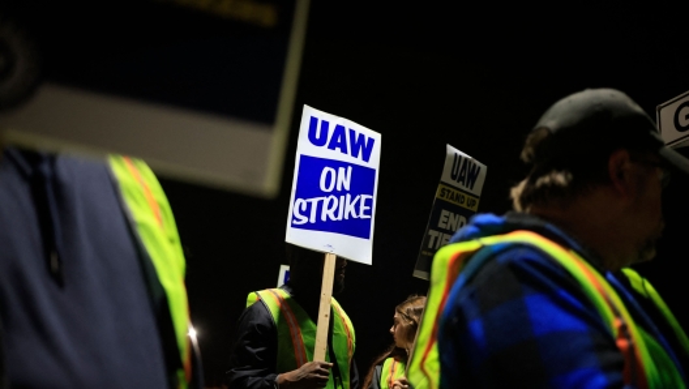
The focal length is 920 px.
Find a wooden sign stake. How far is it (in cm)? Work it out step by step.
Pixel: (325, 307)
Opposite edges: (319, 359), (330, 253)
Size in pixels = sqrt((330 - 319)^2 + (359 - 253)^2) = 107 px
Real size: about 43.0 cm
Distance = focal length * real size / size in pixels = 920 * 43.0 / 107 = 369.7 cm
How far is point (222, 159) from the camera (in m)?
1.73
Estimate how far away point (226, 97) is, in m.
1.78
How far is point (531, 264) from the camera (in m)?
2.19
